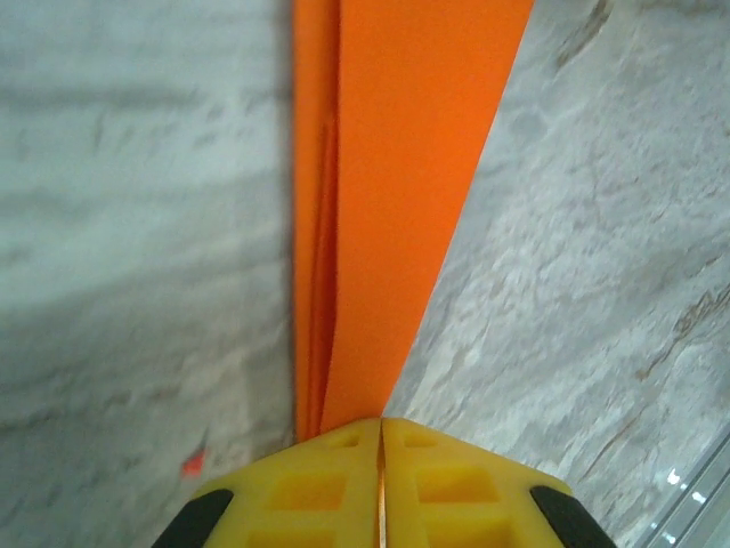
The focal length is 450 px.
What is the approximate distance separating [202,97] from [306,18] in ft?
0.07

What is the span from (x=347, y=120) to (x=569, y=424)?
0.378ft

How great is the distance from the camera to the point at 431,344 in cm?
9.7

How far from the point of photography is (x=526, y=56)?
0.09 metres

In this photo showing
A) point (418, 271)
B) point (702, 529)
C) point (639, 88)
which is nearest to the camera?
point (418, 271)

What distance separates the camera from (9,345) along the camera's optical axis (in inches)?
2.22

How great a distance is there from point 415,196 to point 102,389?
0.06 m

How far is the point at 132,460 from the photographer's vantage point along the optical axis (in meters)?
0.07

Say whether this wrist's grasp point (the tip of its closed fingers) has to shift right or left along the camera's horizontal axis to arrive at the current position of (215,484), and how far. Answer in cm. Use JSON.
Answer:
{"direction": "left", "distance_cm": 2.4}

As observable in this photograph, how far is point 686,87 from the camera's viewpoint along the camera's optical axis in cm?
13.1

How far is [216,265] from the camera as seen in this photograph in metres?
0.07

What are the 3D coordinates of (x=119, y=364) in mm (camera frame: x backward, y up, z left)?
(-64, -13, 36)

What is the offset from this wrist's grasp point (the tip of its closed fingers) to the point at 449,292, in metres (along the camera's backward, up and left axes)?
(-0.004, 0.031, -0.016)

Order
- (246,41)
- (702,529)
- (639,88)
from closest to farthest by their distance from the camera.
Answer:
1. (246,41)
2. (639,88)
3. (702,529)

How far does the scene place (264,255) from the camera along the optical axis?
0.237ft

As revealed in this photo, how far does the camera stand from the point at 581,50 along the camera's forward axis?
0.337 feet

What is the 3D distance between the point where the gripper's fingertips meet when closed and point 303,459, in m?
0.02

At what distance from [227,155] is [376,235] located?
0.03 meters

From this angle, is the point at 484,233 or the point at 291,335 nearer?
the point at 291,335

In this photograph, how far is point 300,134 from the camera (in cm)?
7.0

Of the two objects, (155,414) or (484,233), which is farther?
(484,233)

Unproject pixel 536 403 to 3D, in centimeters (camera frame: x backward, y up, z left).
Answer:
(-12.4, -3.6, -4.6)

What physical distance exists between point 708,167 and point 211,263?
16.4 cm

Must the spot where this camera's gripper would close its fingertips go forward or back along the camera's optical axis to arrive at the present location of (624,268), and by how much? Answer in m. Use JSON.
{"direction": "forward", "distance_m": 0.041}

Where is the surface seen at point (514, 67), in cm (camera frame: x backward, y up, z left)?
(-9.3, 4.3, -3.0)
